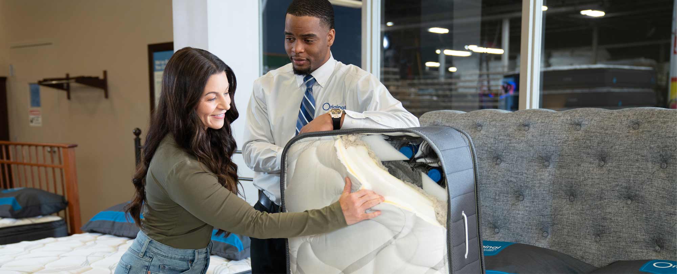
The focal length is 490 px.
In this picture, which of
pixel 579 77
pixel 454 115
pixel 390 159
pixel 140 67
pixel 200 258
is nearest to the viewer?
pixel 390 159

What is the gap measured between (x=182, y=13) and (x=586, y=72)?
8.09 feet

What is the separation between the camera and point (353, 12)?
3332mm

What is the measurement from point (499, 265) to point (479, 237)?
0.42m

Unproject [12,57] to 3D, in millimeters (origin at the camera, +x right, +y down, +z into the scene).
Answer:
(-3648, -891, 5426)

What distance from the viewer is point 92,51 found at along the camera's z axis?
4.58 metres

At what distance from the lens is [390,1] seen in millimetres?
3270

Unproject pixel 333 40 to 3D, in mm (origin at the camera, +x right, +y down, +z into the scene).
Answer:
(-15, -304, 1521)

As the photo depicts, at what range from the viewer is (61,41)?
4.87 meters

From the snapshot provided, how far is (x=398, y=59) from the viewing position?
11.0 feet

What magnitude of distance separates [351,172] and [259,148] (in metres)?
0.42

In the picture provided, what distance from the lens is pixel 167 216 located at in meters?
1.26

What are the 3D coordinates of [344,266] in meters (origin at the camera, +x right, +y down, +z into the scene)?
(0.01, 0.30, 1.14)

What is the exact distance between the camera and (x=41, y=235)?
335 cm

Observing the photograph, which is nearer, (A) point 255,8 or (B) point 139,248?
(B) point 139,248

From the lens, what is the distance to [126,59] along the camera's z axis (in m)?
4.30

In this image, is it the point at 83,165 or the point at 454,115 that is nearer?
the point at 454,115

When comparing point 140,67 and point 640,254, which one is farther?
point 140,67

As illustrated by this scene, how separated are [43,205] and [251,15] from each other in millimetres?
1993

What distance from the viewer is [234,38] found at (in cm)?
312

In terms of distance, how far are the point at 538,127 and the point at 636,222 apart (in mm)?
425

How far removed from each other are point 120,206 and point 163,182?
2.07 metres

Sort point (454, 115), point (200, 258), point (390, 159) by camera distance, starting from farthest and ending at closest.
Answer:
point (454, 115) → point (200, 258) → point (390, 159)
